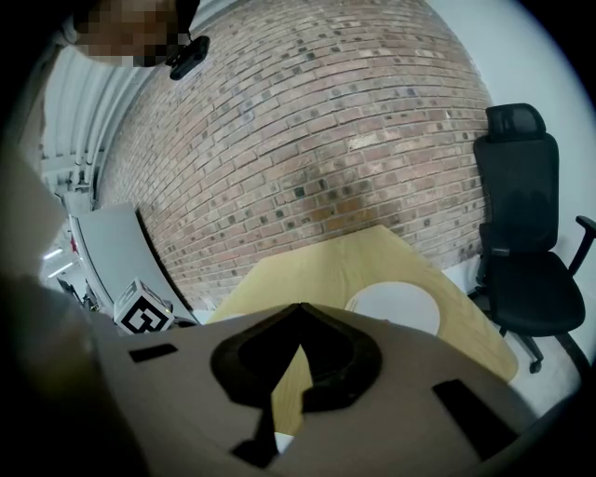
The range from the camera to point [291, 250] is 68.7 cm.
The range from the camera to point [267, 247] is 70.5 cm.
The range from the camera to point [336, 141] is 49.6 cm.
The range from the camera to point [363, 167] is 51.2 cm.
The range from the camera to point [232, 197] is 64.7 cm.
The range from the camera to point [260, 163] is 57.1 cm.
